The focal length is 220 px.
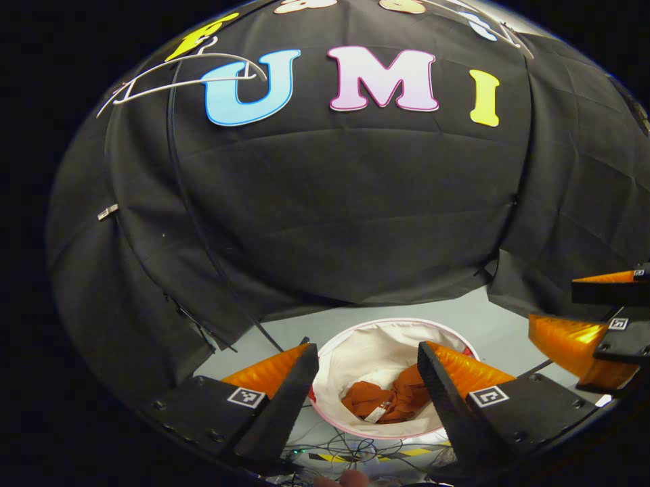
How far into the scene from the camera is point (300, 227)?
0.730 metres

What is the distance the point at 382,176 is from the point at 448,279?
0.726 meters

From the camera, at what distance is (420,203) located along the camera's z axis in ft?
2.288

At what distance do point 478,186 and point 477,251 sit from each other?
0.409m

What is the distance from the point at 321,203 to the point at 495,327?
1.046 meters

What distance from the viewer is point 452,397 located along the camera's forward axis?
0.062m

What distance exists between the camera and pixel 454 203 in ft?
2.305

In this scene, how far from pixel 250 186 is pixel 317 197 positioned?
22.1 cm

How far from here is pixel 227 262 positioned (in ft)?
2.702

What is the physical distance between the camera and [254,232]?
29.02 inches

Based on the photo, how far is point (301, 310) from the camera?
1.081 metres

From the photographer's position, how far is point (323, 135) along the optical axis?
0.557 m

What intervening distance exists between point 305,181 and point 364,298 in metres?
0.660

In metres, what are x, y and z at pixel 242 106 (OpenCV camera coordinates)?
(-0.271, -0.453, 0.488)

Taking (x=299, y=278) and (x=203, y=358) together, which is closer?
(x=299, y=278)

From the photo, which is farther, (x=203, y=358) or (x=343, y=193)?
(x=203, y=358)

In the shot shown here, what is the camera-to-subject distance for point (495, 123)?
510 millimetres

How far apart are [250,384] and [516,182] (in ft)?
3.788

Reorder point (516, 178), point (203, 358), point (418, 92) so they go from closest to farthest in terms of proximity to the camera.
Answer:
point (418, 92), point (516, 178), point (203, 358)

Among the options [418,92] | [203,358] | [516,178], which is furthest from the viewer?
[203,358]

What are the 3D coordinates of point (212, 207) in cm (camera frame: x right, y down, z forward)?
(-39.4, -13.7, 67.2)

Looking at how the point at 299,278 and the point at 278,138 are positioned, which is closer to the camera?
the point at 278,138

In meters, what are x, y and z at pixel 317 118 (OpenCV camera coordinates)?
(-0.040, -0.404, 0.528)
